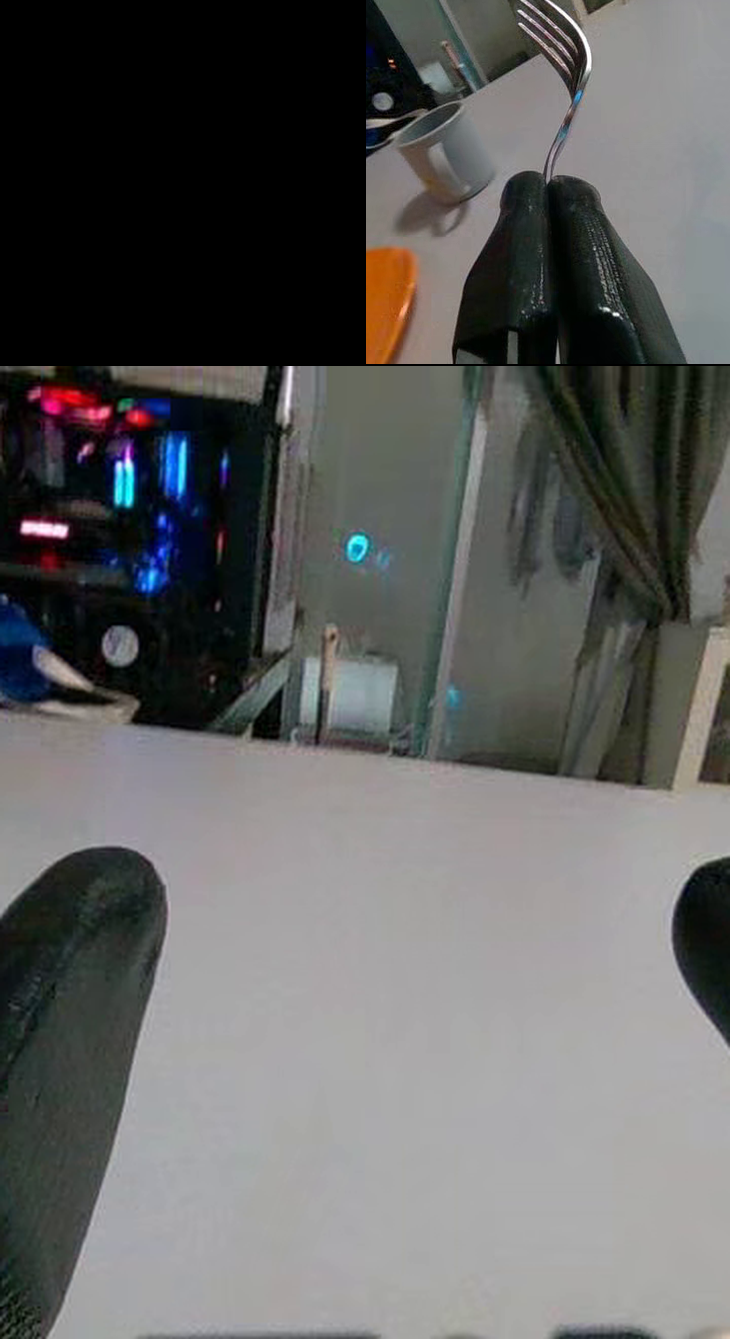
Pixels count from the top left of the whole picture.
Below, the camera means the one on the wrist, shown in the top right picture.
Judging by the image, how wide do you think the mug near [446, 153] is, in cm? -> 7.1 cm
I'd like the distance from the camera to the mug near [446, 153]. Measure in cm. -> 32.7 cm
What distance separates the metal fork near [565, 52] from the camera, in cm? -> 12.0 cm
